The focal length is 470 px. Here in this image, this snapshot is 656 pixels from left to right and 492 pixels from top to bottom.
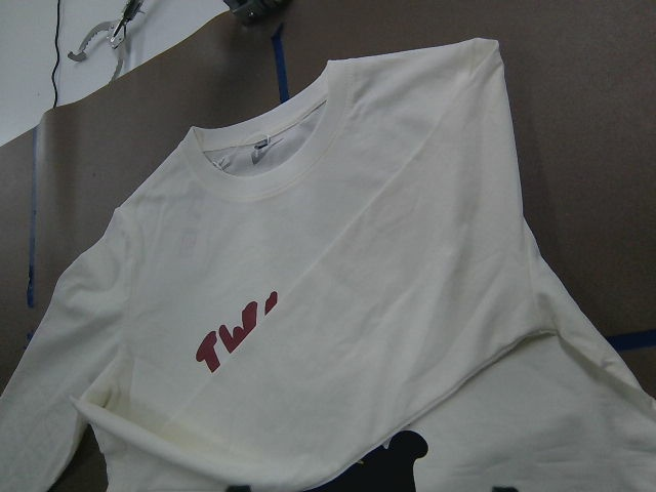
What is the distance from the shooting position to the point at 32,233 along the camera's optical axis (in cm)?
61.4

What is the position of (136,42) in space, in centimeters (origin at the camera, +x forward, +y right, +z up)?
(75.7, -30.8, 32.3)

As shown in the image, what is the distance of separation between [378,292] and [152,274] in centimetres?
25.6

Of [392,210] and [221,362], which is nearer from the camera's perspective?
[392,210]

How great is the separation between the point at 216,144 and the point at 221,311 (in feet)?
0.563

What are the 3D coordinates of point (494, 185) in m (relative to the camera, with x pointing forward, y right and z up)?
(0.349, 0.122, 0.044)

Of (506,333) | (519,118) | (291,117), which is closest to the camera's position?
(506,333)

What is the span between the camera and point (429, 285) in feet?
1.174

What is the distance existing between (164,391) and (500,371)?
0.314m

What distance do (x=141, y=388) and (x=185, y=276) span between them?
12.1 cm

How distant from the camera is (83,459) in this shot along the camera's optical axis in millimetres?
498

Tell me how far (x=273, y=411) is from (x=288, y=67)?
0.320 m

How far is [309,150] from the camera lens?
43.3 cm

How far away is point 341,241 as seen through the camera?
39.9cm

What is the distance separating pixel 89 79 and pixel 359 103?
58.2cm

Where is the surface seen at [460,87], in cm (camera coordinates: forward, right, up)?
(37.6, 10.4, 12.4)

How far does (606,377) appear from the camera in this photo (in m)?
0.293

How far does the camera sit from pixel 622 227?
306mm

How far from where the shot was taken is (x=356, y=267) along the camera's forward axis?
1.276 feet

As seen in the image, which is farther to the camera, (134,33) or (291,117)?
(134,33)

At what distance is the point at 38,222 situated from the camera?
61.3 centimetres

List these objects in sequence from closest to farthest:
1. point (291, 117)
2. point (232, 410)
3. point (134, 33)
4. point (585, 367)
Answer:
point (585, 367)
point (232, 410)
point (291, 117)
point (134, 33)
